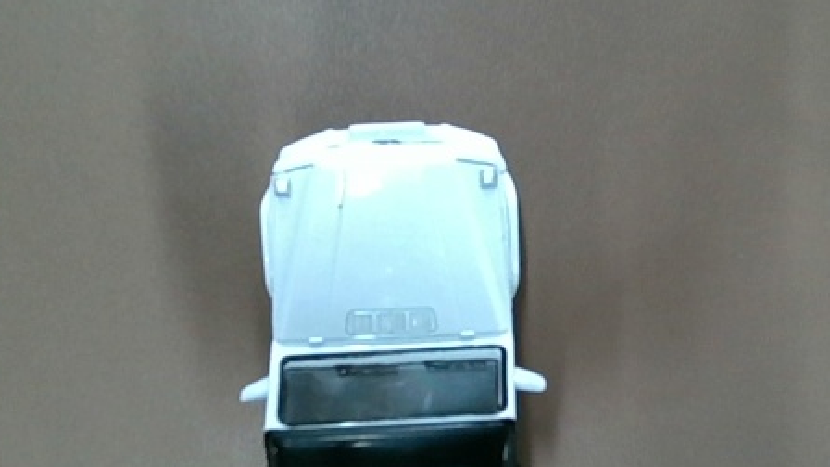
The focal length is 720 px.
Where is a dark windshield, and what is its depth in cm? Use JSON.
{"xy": [393, 386], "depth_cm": 12.7}
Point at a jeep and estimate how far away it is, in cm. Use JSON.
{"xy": [391, 325], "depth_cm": 13.2}
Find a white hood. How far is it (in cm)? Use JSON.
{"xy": [391, 258], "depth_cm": 13.3}
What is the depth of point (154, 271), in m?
0.166
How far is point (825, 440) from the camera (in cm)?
17.8
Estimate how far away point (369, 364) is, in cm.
13.0
